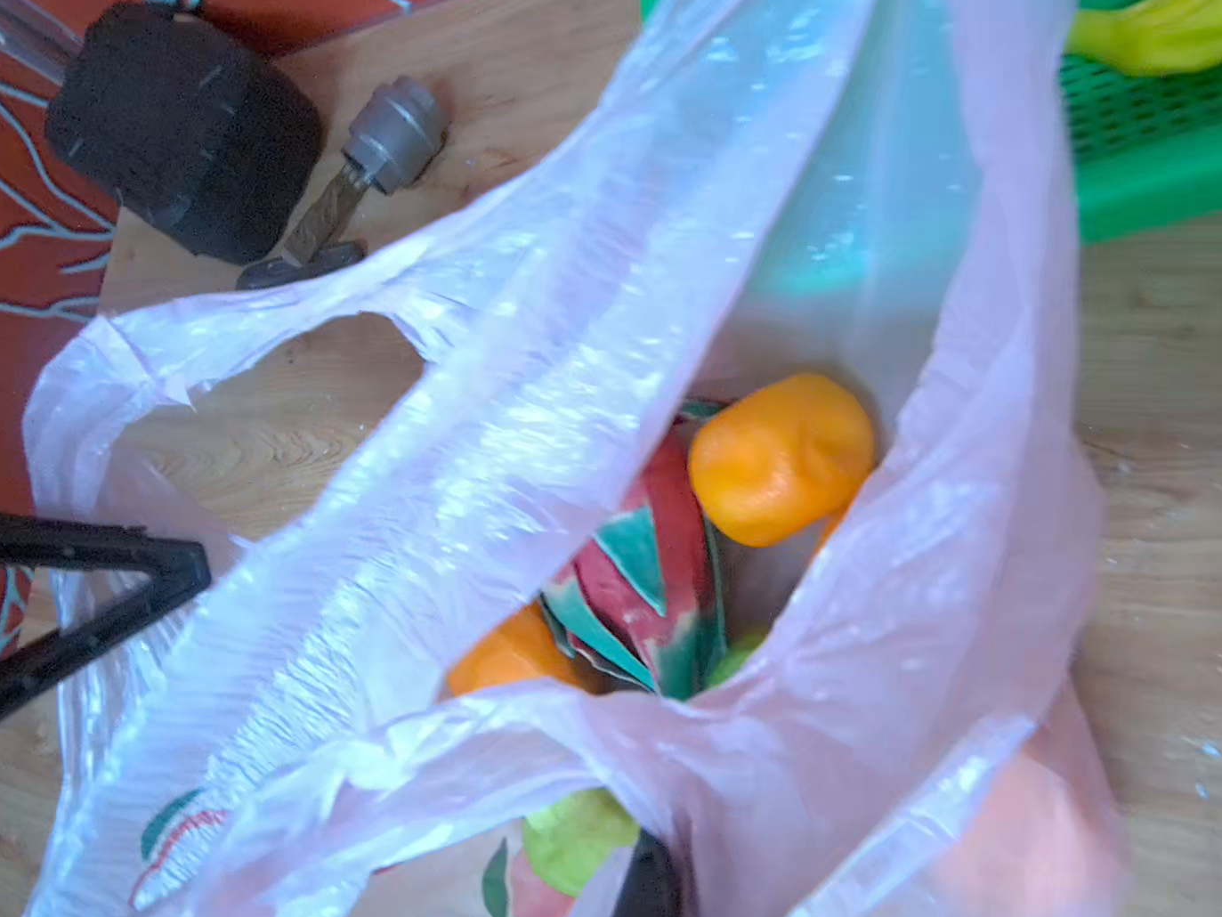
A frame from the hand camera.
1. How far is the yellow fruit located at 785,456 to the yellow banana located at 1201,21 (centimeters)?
~22.8 cm
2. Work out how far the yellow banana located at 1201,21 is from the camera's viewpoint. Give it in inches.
9.2 in from the camera.
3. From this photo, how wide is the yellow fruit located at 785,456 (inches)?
My estimate is 2.9 in.
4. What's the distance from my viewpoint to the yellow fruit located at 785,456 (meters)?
The camera is 0.225 m from the yellow fruit located at 785,456.
